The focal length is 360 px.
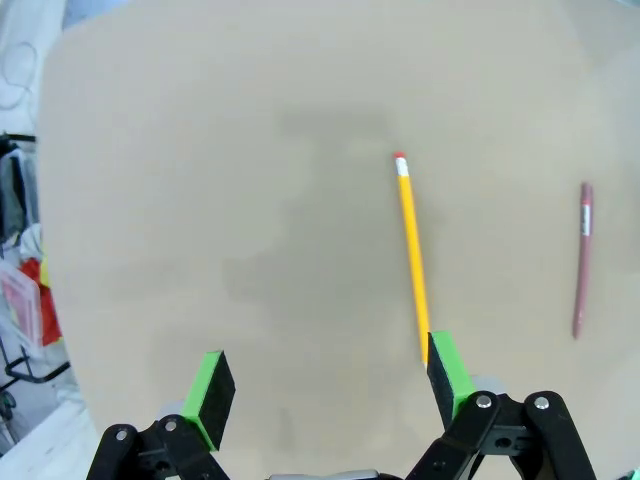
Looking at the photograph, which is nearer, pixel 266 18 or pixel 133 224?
pixel 266 18

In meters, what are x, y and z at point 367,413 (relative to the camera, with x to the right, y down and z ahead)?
(0.041, 0.148, 0.299)

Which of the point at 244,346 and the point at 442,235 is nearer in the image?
the point at 442,235

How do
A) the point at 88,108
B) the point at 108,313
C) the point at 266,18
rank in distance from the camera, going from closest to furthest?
the point at 266,18 → the point at 88,108 → the point at 108,313

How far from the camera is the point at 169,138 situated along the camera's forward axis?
26.9cm

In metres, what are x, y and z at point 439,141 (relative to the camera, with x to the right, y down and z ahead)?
(0.089, -0.080, 0.256)

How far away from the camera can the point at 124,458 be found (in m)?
0.080

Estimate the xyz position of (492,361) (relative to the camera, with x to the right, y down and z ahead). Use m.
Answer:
(0.150, 0.100, 0.284)

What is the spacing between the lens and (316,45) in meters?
0.250

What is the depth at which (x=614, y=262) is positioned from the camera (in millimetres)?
260

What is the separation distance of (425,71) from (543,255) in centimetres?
17.7

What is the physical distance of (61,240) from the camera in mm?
290

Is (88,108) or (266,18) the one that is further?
(88,108)

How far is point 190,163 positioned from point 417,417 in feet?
0.964

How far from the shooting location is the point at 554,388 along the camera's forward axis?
0.285 meters

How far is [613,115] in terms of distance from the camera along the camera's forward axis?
0.237 m

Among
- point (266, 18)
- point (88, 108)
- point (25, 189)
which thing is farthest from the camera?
point (25, 189)

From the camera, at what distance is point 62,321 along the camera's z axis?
0.306 metres

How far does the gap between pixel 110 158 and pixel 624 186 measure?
46.5cm

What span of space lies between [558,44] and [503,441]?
31.3 centimetres

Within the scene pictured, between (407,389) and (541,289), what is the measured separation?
14.5cm

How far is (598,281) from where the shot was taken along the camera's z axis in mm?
265

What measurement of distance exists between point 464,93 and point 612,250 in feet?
0.656
